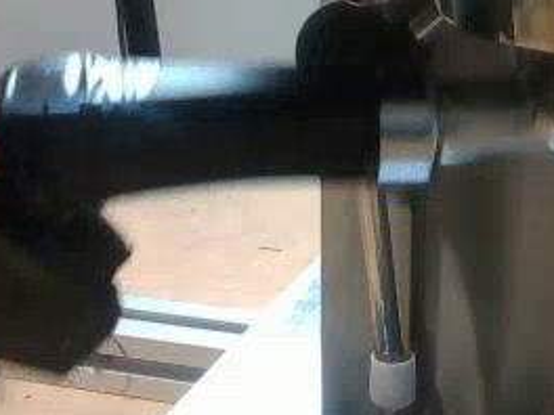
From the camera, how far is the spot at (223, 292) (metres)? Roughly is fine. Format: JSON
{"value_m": 0.61}

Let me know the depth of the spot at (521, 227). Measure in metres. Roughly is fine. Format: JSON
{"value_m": 0.33}

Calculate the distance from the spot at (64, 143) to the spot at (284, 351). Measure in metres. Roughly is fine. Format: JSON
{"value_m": 0.21}

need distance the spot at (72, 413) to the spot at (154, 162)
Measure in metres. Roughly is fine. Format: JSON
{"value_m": 0.30}

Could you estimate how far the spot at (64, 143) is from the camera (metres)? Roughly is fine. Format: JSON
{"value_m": 0.25}

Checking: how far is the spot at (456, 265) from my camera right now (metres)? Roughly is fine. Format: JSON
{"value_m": 0.35}

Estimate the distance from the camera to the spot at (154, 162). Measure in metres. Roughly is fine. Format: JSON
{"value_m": 0.25}

